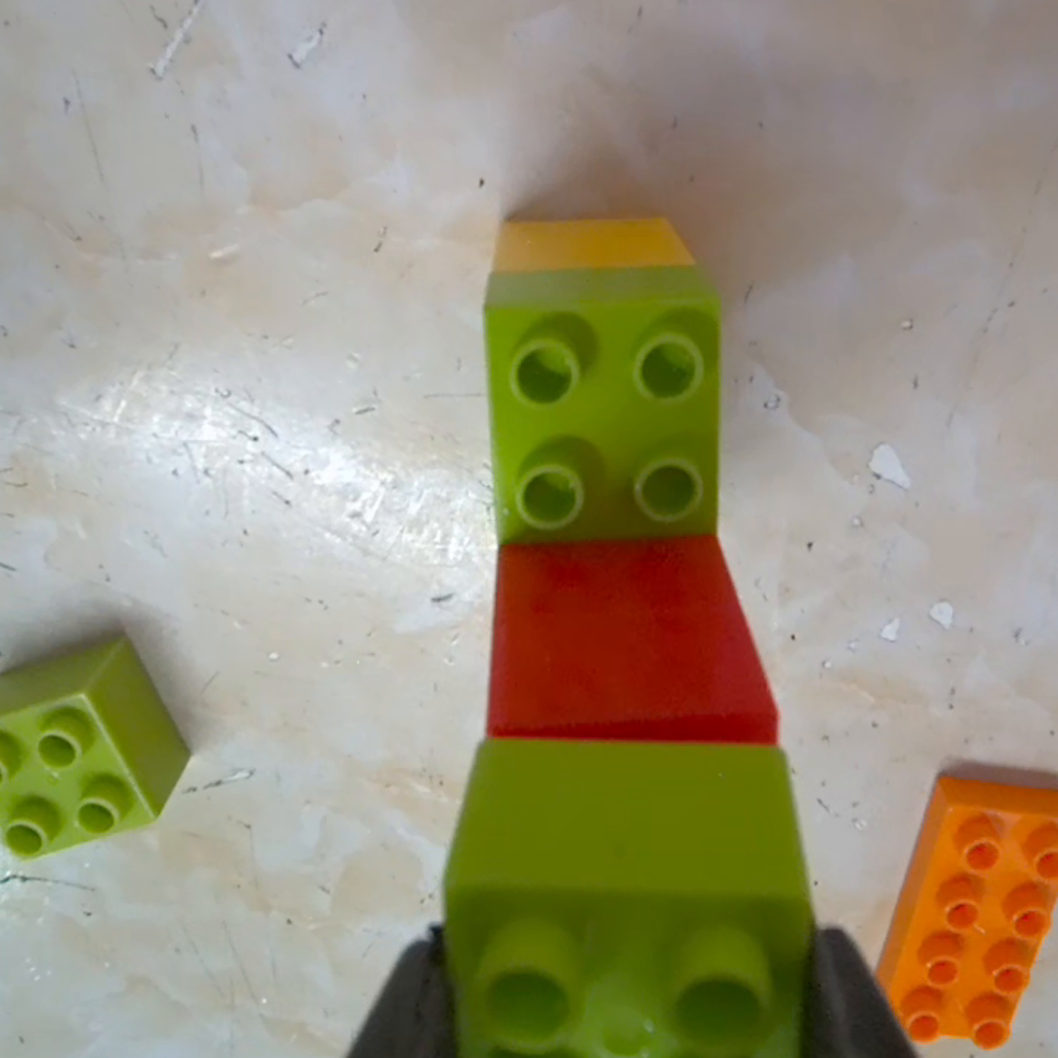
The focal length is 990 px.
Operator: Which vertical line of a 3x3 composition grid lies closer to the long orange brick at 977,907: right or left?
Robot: right
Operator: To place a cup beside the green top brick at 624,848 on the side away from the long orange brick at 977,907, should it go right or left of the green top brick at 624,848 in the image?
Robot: left
